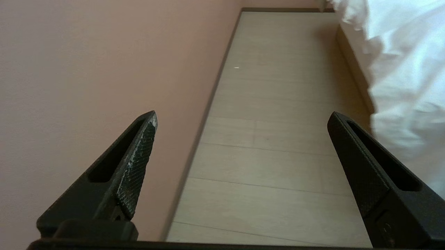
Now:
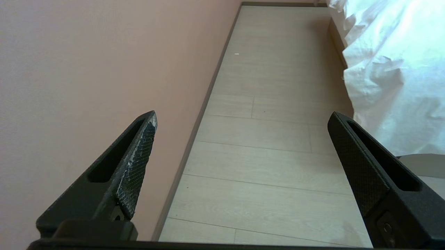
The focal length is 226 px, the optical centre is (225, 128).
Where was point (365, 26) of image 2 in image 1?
[398, 56]
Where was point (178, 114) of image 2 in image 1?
[164, 156]
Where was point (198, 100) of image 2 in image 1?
[191, 129]
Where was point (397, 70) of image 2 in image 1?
out of view
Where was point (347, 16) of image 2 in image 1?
[368, 37]
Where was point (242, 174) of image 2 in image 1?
[243, 221]
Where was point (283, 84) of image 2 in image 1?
[288, 105]
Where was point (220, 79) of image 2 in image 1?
[217, 98]
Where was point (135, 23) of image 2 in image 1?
[92, 67]
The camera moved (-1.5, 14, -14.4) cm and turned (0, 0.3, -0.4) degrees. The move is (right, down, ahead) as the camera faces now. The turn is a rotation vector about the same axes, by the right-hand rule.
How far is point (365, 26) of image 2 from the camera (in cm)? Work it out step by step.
Same point in image 1: (398, 56)
Lens distortion: small
With the camera's turn undone = (398, 56) rotated by (0, -0.3, 0.4) degrees = (397, 57)
Shift in x = 397 - 365 = 32 px
Pixels from centre = 397 - 225 = 172 px
Depth = (focal length * move right - pixels from centre * move ahead) / shift = (226 * (-1.5) - 172 * (-14.4)) / 32 = (-339 - (-2476.8)) / 32 = 2137.8 / 32 = 66.8 cm
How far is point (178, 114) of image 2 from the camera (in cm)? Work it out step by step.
Same point in image 1: (164, 156)
Lens distortion: small
With the camera's turn undone = (164, 156) rotated by (0, -0.3, 0.4) degrees = (163, 156)
Shift in y = 156 - 114 = 42 px
Pixels from centre = 156 - 128 = 28 px
Depth = (focal length * move down - pixels from centre * move ahead) / shift = (226 * 14 - 28 * (-14.4)) / 42 = (3164 - (-403.2)) / 42 = 3567.2 / 42 = 84.9 cm
